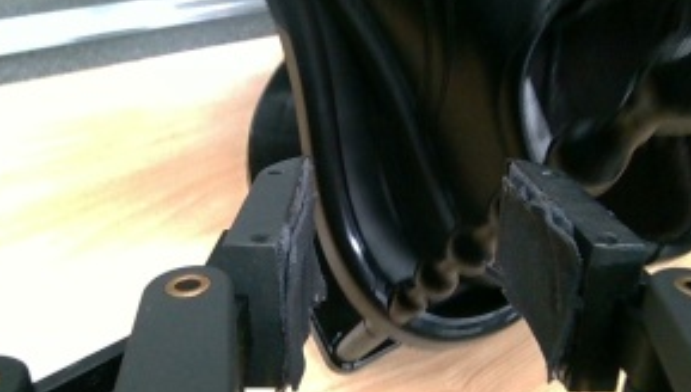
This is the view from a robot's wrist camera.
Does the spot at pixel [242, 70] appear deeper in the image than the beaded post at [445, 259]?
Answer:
yes
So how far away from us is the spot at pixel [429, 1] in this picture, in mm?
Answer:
172 mm
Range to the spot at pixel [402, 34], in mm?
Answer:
186 mm
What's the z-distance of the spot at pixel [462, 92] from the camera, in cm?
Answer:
17.2 cm
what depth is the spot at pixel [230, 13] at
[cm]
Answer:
127.2 cm
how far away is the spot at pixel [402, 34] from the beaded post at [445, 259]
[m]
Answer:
0.081 m
